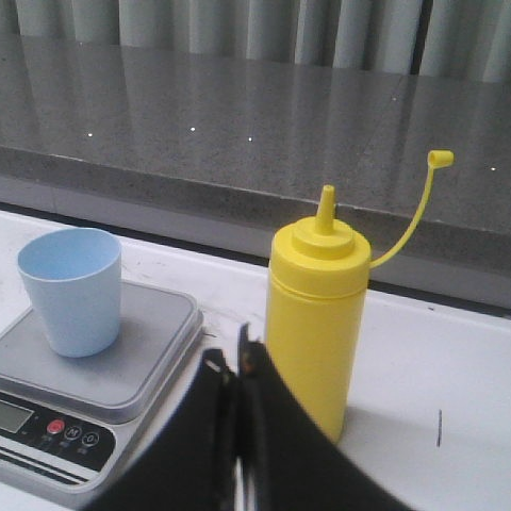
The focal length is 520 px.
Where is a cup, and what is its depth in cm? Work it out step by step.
Location: (69, 266)
Edge pixels: (69, 228), (69, 356)
Apparent size = 356 - 228 = 128 px
Actual size ~ 10.0 cm
Depth = focal length * actual size / apparent size = 520 * 10.0 / 128 = 40.6 cm
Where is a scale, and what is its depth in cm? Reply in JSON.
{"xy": [43, 421], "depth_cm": 38.0}
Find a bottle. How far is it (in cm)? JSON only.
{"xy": [319, 261], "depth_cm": 30.5}
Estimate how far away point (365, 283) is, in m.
0.31
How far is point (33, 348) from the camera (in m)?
0.42
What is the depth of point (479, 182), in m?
0.58
